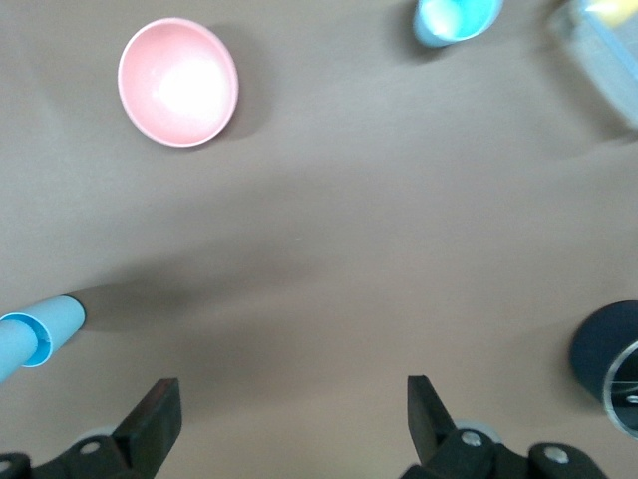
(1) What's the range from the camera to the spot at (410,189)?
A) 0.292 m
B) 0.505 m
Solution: B) 0.505 m
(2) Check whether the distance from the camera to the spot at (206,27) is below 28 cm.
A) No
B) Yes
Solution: A) No
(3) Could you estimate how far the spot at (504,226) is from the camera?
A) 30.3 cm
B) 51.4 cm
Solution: B) 51.4 cm
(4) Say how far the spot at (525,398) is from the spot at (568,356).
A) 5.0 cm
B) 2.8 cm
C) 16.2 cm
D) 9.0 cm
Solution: D) 9.0 cm
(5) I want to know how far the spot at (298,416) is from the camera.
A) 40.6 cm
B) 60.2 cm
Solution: B) 60.2 cm
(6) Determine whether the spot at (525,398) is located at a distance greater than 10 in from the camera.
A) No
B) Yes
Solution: B) Yes
